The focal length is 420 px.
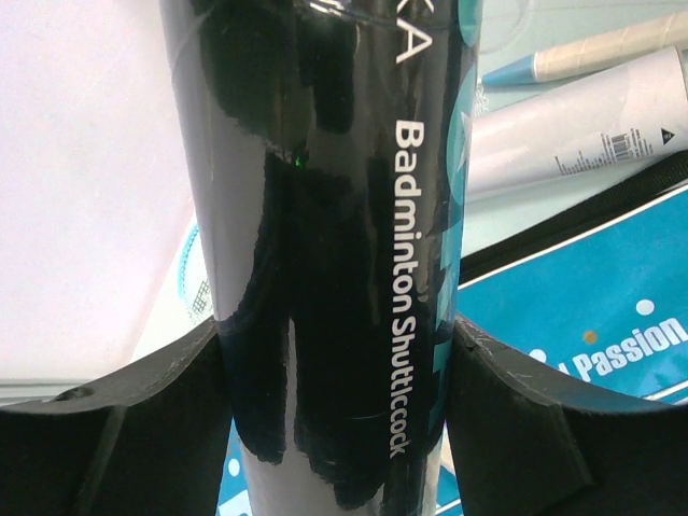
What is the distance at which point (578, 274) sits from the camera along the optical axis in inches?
11.69

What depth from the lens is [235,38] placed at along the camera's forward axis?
0.067m

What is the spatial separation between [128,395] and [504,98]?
0.390 metres

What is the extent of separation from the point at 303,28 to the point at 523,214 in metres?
0.319

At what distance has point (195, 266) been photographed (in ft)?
2.124

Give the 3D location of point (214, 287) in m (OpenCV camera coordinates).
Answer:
(-0.030, 0.007, 0.097)

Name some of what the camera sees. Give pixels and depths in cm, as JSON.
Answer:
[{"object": "black tube", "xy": [333, 215], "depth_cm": 7.6}]

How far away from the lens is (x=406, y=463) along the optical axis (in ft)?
0.359

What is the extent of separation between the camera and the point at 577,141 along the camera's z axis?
283 millimetres

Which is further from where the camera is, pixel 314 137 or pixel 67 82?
pixel 67 82

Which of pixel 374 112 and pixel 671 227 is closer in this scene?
pixel 374 112

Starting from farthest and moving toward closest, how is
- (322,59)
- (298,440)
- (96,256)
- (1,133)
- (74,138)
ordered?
(96,256) → (74,138) → (1,133) → (298,440) → (322,59)

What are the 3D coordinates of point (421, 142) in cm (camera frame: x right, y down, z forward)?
(1.4, -2.1, 7.5)

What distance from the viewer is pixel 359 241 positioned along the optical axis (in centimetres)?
7.8

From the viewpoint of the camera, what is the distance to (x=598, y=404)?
6.1 centimetres

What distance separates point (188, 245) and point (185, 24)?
0.643m

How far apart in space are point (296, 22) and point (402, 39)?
17 millimetres

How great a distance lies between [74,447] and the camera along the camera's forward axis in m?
0.052
